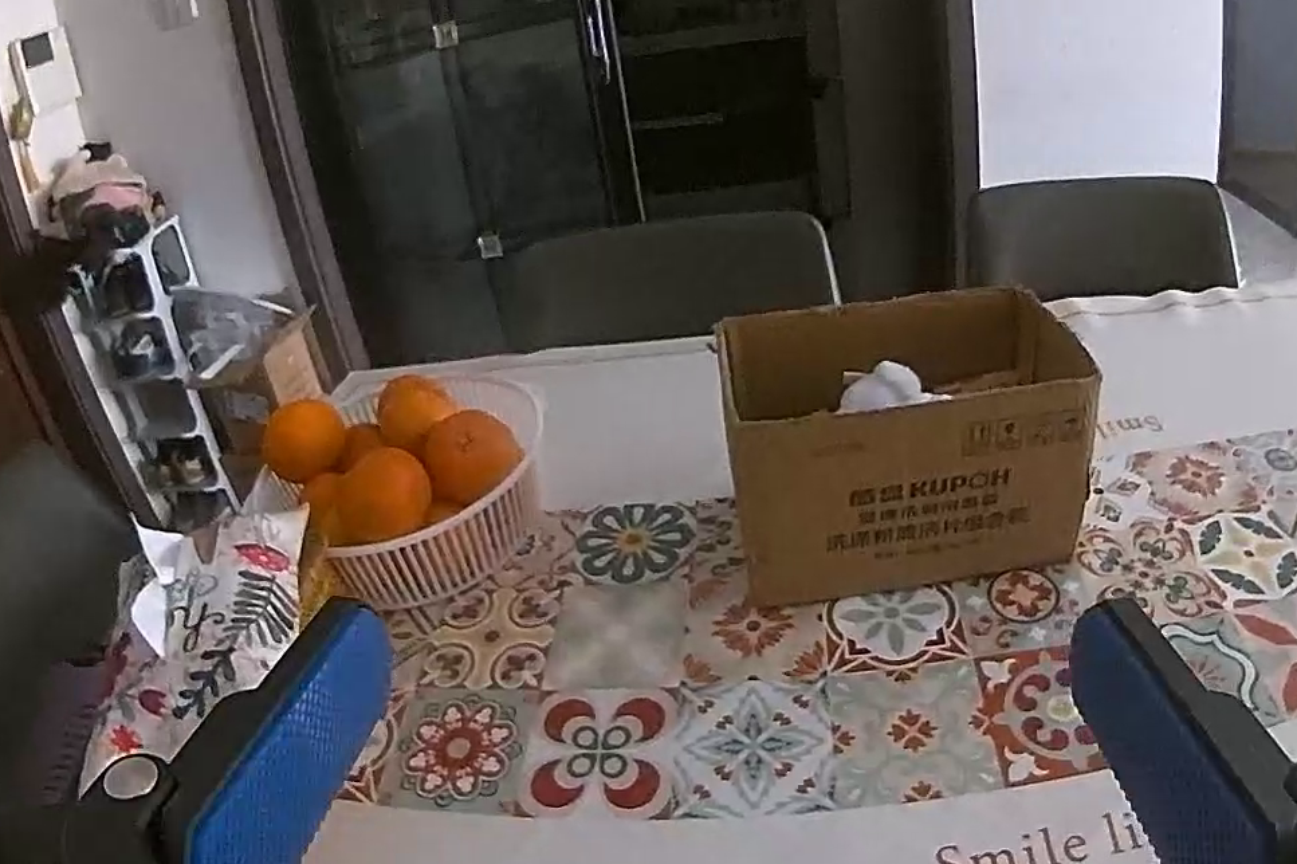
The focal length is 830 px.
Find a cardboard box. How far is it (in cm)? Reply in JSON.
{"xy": [974, 484], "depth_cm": 49.3}
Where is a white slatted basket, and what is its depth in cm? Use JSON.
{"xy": [421, 569], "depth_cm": 55.2}
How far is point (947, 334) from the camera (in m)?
0.60
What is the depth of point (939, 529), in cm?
50.9
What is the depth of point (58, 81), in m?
1.43
